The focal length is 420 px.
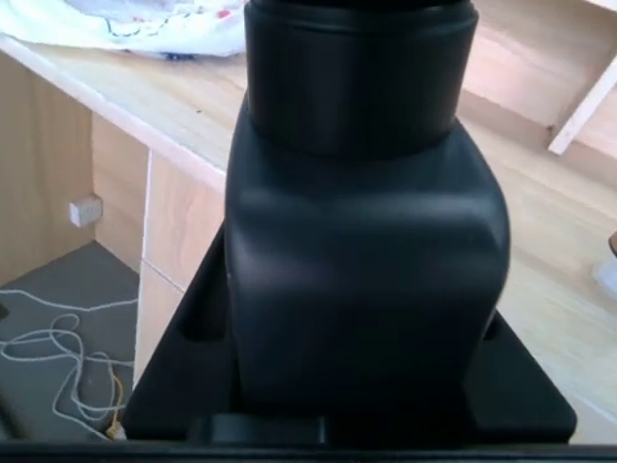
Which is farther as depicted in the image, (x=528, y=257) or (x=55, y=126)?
(x=55, y=126)

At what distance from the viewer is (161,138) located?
318 mm

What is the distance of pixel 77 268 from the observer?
1.312 m

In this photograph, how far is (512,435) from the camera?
0.218ft

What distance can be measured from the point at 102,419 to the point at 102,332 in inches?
9.87

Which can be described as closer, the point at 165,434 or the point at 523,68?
the point at 165,434

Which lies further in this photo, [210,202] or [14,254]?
[14,254]

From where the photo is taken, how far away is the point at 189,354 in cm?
7.7

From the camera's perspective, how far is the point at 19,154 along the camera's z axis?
102.9cm

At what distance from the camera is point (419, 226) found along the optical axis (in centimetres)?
5.5

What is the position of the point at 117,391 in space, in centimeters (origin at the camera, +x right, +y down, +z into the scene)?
(-49.5, 41.6, 107.8)

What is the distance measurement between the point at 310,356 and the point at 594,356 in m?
0.272

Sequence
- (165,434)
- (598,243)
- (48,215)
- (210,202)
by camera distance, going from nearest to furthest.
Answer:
(165,434)
(210,202)
(598,243)
(48,215)

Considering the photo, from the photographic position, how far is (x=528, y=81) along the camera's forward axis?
0.599 metres

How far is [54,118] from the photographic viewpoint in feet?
3.476

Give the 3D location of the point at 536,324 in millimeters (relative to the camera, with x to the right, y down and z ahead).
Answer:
(145, 59, 272)

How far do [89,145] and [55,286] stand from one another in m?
0.437

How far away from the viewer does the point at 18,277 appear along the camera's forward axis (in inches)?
48.06

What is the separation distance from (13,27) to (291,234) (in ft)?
1.412

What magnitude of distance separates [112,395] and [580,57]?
1189mm

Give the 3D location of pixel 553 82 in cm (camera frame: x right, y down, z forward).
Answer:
(33.3, -20.2, 58.3)

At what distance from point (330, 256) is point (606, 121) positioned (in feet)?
2.109

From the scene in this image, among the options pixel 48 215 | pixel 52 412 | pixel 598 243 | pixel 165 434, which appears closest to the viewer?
pixel 165 434
